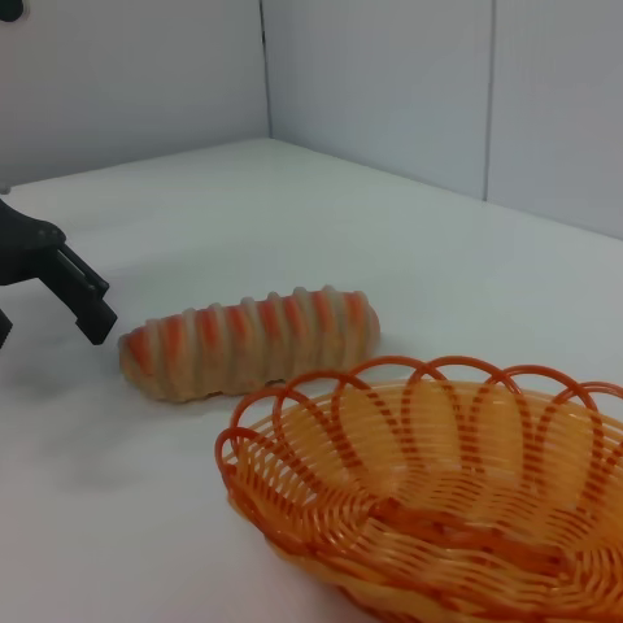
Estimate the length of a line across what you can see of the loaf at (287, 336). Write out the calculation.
Physical span ≈ 14.5 cm
Opposite edges: (123, 370), (377, 319)
Span in the image = √((377 − 123)² + (370 − 319)²) = 259 px
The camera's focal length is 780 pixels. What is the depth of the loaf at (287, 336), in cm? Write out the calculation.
Distance = focal length × physical span / span in the image = 780 × 14.5 / 259 = 43.7 cm
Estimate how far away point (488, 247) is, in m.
0.62
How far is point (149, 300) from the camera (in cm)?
57.7
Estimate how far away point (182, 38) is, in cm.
95.6
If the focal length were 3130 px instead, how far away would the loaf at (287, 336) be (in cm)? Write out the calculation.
Distance = focal length × physical span / span in the image = 3130 × 14.5 / 259 = 175.2 cm
